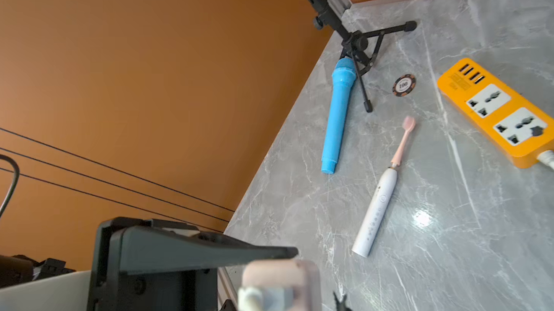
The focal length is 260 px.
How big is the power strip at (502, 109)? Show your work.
Real span: about 15.6 cm
Edge pixels: (456, 63), (544, 151)
Apparent span = sqrt((544 - 456)^2 + (151 - 63)^2) = 124 px
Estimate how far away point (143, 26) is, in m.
0.527
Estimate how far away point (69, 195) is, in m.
0.577
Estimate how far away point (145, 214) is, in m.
0.672
